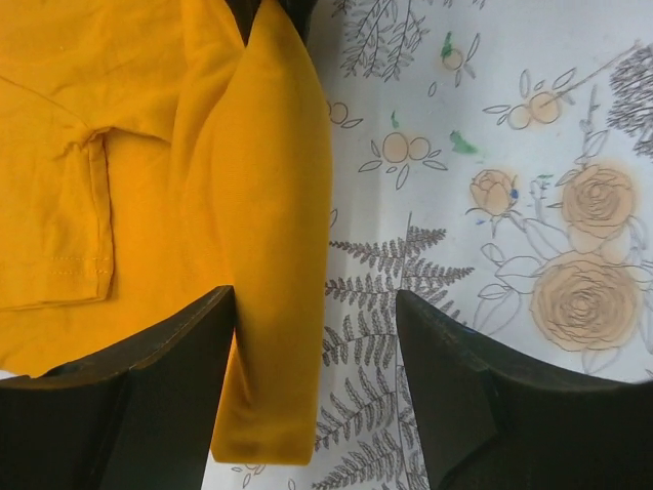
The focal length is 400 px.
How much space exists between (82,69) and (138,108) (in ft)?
0.117

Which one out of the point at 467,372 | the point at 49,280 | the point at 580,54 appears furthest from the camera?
the point at 49,280

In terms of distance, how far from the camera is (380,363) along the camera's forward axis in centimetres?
17.4

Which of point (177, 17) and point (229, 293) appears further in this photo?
point (177, 17)

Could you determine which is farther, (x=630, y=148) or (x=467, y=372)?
(x=630, y=148)

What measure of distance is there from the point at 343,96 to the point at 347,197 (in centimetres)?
4.4

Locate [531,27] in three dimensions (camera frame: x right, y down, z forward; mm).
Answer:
(83, -88, 164)

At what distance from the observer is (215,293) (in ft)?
0.438

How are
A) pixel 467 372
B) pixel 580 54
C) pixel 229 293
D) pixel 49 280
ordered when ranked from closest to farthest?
1. pixel 467 372
2. pixel 229 293
3. pixel 580 54
4. pixel 49 280

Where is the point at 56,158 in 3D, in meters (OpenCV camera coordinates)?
(-0.128, -0.041, 0.187)

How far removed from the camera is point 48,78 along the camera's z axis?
0.604 feet

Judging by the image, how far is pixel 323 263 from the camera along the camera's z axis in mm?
146

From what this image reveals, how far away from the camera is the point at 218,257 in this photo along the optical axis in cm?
16.6

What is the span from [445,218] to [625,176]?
7.1 centimetres

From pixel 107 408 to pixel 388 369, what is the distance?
0.131 m

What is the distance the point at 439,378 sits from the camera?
97mm

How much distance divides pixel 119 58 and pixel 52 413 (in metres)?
0.177

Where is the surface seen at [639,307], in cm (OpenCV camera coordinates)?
(12.3, 2.4, 15.9)

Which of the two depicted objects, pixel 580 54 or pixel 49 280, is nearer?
pixel 580 54

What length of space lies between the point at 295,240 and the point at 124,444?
81mm

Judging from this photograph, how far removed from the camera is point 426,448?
10.9 centimetres

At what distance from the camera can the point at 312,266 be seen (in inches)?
5.55

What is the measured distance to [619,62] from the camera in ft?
0.521
